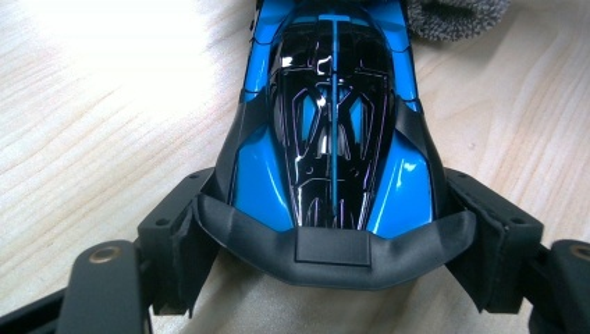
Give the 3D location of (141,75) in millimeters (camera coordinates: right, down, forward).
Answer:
(-73, -43, 143)

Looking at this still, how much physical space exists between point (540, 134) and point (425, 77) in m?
0.054

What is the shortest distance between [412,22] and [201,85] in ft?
0.341

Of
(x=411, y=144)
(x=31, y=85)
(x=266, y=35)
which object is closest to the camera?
(x=411, y=144)

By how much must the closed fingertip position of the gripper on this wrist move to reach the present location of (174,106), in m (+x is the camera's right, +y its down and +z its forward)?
(-0.063, -0.034, 0.020)

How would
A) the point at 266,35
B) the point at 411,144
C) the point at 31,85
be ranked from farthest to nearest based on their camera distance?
the point at 31,85 > the point at 266,35 > the point at 411,144

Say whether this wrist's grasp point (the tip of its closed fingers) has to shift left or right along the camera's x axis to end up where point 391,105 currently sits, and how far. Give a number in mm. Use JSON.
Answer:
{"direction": "right", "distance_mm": 20}

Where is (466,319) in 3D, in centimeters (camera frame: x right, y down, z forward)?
(5.2, 4.6, 9.1)

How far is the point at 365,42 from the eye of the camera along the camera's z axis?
0.097 metres

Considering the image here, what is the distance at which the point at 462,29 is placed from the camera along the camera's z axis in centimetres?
13.3

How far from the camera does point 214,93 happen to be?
137 millimetres

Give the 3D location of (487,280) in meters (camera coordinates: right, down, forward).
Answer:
(0.041, 0.024, 0.064)

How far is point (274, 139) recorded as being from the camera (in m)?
0.087

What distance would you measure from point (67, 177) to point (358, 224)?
0.111 metres

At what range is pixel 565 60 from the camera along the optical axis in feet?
0.492

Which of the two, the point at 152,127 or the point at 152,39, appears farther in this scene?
the point at 152,39

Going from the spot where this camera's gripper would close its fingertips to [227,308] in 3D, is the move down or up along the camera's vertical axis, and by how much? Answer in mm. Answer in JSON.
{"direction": "down", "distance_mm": 36}

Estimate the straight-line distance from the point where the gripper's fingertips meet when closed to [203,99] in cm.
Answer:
6.7

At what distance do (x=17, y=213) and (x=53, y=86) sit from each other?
0.208 ft

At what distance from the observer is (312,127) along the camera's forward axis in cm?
9.0

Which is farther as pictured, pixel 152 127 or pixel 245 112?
pixel 152 127

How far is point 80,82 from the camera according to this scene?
14.0 cm

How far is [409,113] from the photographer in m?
0.091

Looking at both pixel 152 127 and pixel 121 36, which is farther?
pixel 121 36

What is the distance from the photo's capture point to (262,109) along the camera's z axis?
0.300 ft

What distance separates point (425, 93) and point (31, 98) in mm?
179

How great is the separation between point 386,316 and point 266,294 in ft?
0.123
